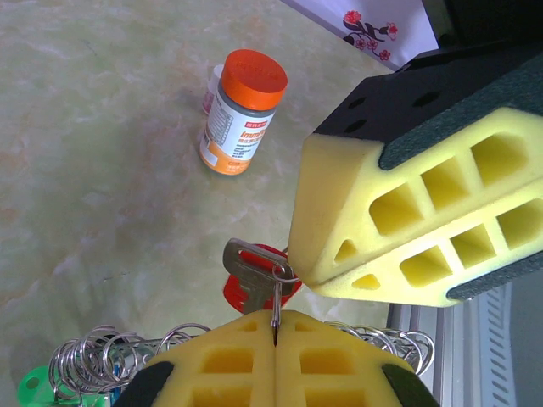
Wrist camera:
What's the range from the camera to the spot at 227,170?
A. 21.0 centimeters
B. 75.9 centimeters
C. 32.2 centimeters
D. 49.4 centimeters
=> C
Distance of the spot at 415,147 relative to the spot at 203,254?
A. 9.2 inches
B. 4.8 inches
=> A
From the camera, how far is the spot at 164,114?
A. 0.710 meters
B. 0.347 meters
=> B
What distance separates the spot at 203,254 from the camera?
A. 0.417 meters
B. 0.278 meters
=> B
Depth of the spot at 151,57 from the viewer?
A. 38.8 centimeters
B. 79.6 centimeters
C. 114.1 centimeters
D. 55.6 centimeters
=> A
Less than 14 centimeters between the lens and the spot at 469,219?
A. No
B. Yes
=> B
